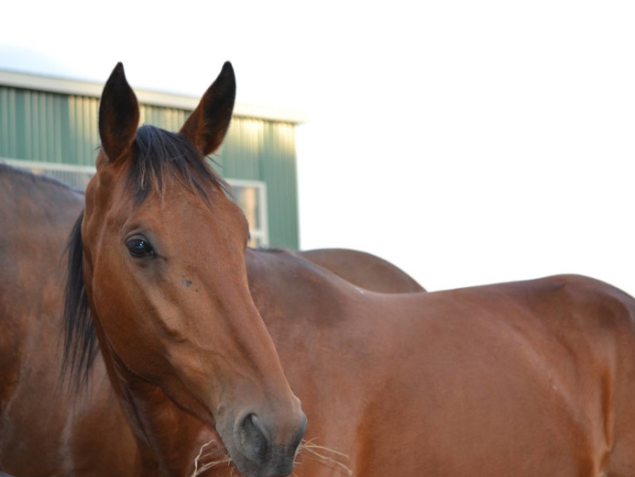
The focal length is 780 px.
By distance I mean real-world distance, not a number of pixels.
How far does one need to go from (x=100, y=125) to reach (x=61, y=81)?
31.1ft

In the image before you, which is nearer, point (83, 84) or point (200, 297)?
point (200, 297)

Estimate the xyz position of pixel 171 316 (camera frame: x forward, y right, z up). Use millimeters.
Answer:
(2304, -431, -229)

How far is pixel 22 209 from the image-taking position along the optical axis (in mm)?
3485

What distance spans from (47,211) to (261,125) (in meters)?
9.80

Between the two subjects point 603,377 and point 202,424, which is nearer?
point 202,424

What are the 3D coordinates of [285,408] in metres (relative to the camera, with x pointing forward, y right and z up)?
(2.08, -0.09, -0.45)

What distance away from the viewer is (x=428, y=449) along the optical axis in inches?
116

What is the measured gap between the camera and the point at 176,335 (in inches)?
90.9

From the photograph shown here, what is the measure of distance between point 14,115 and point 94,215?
9281mm

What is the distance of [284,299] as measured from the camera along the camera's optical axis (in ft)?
10.0

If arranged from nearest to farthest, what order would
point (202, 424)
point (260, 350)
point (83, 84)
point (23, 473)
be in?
point (260, 350), point (202, 424), point (23, 473), point (83, 84)

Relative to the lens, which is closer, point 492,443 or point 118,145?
point 118,145

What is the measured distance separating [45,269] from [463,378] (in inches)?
73.6

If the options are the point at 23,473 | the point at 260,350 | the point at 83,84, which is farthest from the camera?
the point at 83,84

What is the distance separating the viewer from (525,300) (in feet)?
11.9

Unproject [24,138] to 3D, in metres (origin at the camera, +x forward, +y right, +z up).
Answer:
(11.11, -4.17, 1.41)

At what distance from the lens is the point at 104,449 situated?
10.5 ft

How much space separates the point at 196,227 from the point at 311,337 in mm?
828

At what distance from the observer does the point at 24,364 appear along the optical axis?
130 inches

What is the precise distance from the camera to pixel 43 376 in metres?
3.30

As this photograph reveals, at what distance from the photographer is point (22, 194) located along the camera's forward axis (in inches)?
139

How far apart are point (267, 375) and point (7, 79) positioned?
998 cm
